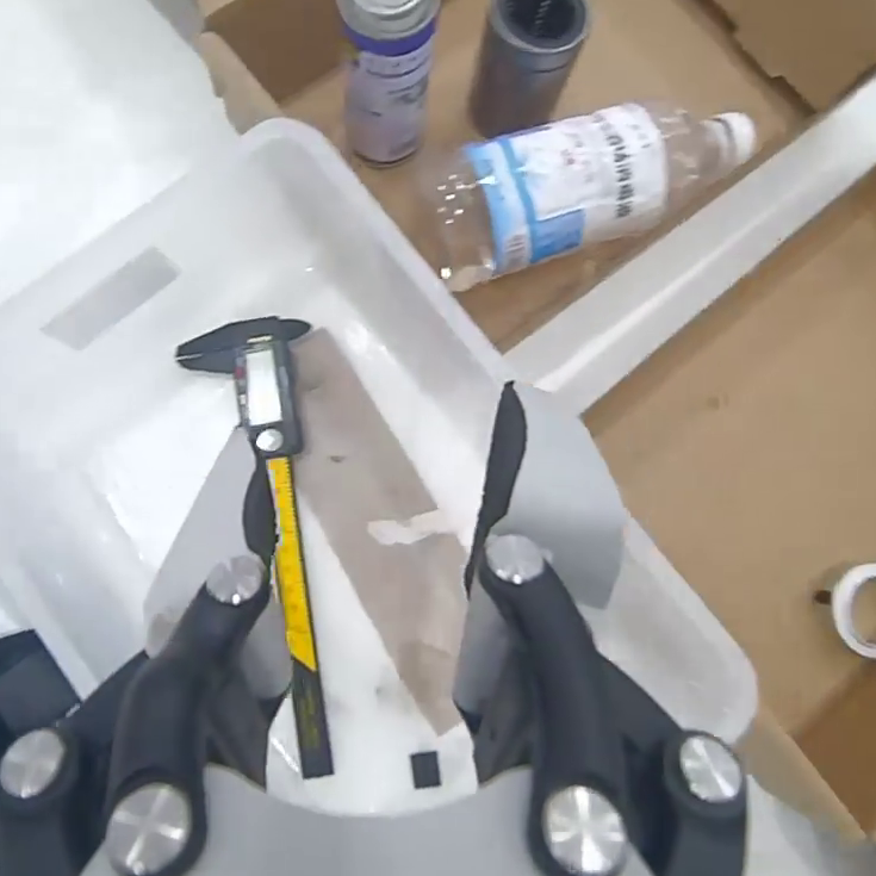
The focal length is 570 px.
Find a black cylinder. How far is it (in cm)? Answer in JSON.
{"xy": [529, 43], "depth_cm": 26.6}
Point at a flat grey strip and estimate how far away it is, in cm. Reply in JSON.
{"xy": [380, 544], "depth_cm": 29.9}
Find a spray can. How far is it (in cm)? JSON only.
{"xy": [386, 43], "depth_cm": 24.2}
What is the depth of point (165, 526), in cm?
29.9
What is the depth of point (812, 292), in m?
0.33
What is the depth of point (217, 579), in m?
0.09
